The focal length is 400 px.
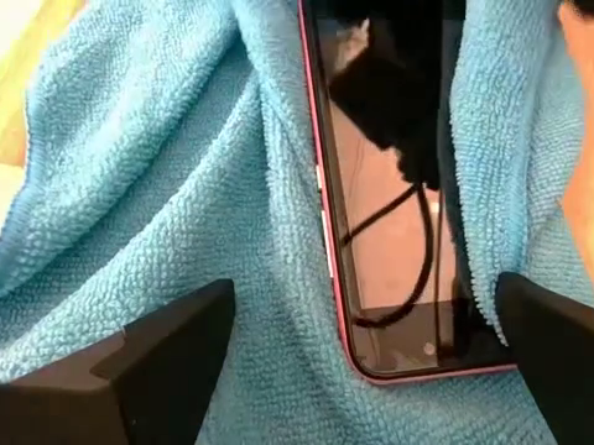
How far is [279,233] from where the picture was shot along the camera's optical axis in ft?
0.397

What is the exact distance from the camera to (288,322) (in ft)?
0.381

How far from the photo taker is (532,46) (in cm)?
11.7

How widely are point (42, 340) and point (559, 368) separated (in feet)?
0.395

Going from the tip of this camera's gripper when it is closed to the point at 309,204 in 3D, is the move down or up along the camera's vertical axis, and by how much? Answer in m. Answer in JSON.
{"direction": "up", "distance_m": 0.026}

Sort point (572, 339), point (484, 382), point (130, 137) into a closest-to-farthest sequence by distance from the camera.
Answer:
point (572, 339), point (484, 382), point (130, 137)

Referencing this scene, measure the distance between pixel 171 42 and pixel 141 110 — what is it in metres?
0.031

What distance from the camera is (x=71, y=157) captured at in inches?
5.22

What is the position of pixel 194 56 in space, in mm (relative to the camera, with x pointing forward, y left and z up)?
(142, 35, 57)

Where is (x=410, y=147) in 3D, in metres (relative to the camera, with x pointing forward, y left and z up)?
(0.124, -0.036, 0.024)

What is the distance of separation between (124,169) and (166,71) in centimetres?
3.9

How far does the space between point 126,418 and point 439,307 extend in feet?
0.263

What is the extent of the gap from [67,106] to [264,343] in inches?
3.98

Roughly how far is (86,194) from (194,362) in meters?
0.069

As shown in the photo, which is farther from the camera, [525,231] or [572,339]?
[525,231]

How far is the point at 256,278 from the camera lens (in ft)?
0.395

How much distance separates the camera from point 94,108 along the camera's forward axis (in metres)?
0.140

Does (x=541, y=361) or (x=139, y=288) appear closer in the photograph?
(x=541, y=361)

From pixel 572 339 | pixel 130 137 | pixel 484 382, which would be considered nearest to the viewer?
pixel 572 339

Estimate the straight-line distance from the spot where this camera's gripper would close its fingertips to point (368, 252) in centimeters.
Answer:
1.3

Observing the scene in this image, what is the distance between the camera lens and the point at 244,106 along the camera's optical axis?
0.438 feet

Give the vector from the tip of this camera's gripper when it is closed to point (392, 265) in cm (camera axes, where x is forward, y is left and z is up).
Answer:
(0.5, -0.8, 0.8)

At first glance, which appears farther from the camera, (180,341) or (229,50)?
(229,50)

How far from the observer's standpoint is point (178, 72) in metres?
0.141

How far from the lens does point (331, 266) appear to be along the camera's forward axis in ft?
0.375

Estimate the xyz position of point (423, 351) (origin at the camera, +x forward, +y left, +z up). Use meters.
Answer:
(0.106, -0.034, -0.035)

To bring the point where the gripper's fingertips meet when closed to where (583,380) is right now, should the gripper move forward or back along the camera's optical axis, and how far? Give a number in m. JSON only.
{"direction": "back", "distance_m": 0.037}
